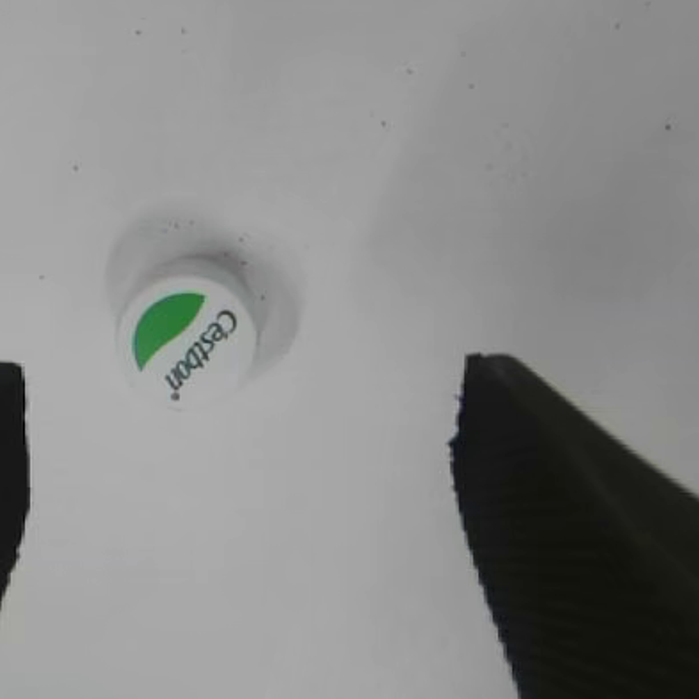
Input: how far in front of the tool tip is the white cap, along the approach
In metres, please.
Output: Roughly 0.062 m ahead of the tips.
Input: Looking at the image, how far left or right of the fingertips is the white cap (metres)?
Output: It comes to 0.012 m to the left.
